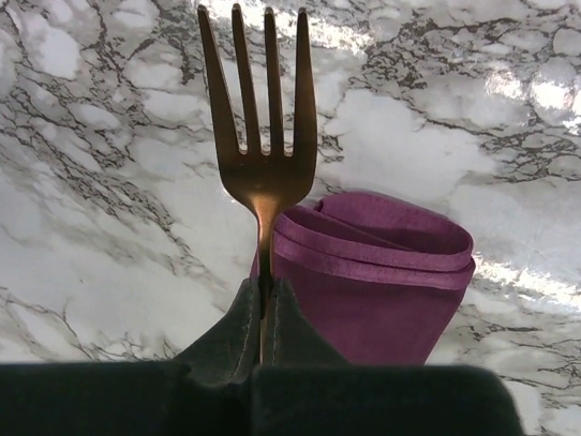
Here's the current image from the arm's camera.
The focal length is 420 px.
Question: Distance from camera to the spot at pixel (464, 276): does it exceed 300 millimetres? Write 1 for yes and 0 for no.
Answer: 0

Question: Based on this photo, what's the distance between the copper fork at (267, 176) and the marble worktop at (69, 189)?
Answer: 14 centimetres

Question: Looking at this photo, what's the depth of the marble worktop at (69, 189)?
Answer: 21 centimetres

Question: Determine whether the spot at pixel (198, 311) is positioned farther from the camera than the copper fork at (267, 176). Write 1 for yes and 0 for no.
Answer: 1

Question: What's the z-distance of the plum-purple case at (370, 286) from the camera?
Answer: 16 centimetres

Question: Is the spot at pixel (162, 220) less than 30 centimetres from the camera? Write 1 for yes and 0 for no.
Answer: 1

